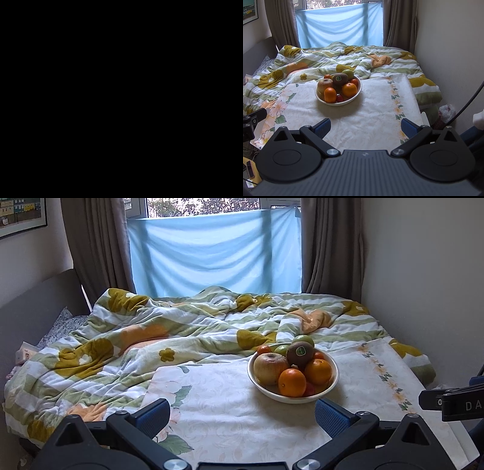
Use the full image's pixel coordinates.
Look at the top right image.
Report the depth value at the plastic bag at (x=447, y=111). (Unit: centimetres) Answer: That's 67.0cm.
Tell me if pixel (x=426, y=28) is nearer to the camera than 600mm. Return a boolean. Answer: false
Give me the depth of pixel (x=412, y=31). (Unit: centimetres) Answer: Roughly 117.9cm.
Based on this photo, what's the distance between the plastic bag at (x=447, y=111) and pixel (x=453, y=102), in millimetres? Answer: Roughly 91mm.
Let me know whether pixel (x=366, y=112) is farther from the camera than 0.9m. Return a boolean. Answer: false
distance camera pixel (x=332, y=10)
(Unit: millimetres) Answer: 1185mm, roughly.
